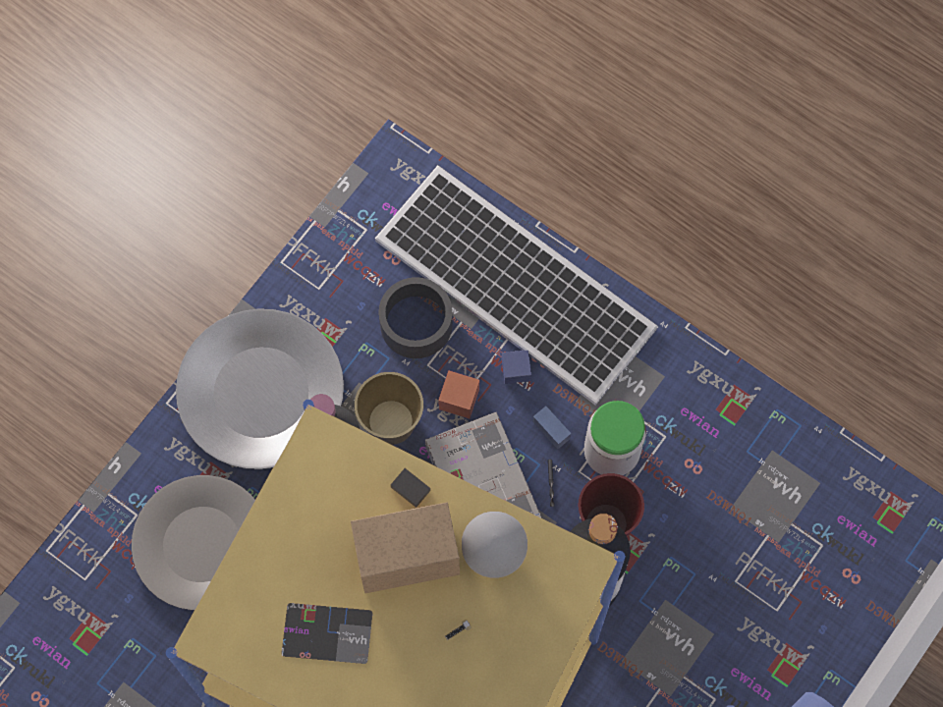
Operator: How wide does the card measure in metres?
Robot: 0.05 m
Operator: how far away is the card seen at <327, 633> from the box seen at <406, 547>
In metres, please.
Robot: 0.13 m
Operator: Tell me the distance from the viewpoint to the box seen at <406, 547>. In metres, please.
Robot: 2.03 m
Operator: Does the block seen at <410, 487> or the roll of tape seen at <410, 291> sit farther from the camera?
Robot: The roll of tape
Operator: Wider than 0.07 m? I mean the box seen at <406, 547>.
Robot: Yes
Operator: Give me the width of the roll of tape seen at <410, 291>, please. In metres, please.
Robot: 0.09 m
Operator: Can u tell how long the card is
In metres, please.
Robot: 0.09 m
